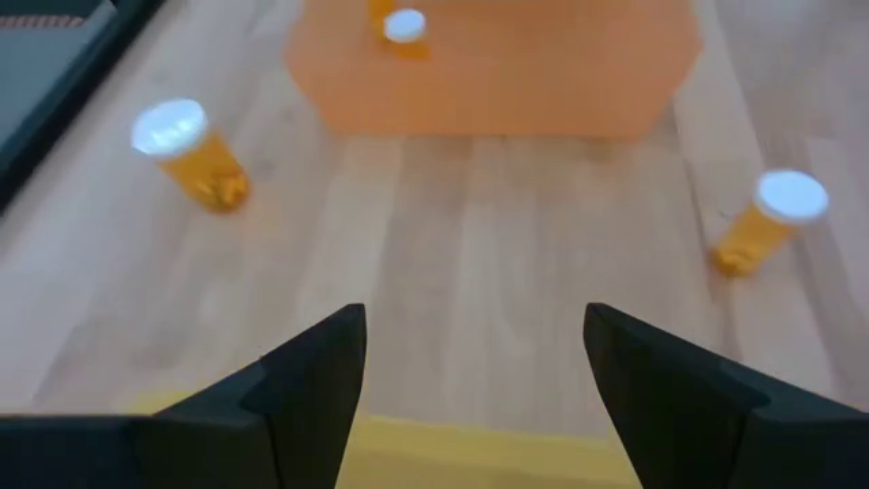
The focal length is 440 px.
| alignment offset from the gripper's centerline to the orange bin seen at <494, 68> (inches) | right 0.9, then up 2.6 |
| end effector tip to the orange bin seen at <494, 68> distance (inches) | 7.7 |
